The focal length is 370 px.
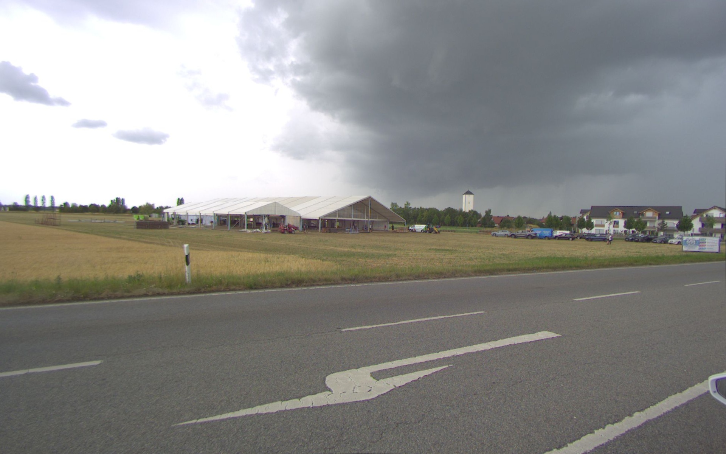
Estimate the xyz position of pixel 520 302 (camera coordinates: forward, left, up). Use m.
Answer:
(7.73, -3.22, -1.46)

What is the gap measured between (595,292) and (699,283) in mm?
4922

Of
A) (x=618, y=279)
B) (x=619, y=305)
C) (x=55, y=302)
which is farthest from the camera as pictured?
(x=618, y=279)

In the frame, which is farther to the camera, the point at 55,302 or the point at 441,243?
the point at 441,243

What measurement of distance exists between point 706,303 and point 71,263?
1797cm

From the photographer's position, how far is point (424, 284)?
393 inches

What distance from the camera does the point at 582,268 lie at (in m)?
15.2

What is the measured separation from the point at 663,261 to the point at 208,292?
2205 cm

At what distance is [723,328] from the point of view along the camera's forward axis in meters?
5.98

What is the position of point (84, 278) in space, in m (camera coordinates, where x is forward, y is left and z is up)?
(8.93, 6.75, -1.12)

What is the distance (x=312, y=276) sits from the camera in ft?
33.7

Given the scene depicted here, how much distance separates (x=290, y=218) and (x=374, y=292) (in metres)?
63.9

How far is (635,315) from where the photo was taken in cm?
672

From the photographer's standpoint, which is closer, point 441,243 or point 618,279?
point 618,279

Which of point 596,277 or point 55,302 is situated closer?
point 55,302

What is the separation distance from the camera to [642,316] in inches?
263

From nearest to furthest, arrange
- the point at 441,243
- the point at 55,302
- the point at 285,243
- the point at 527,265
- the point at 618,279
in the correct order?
the point at 55,302 < the point at 618,279 < the point at 527,265 < the point at 285,243 < the point at 441,243

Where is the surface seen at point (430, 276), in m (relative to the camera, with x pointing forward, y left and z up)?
(11.55, -1.99, -1.39)

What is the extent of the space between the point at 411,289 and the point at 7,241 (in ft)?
85.5

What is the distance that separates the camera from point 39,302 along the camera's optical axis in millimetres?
6676

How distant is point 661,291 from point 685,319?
3.68 m

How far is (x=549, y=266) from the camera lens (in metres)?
15.3

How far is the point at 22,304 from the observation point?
6.52 meters
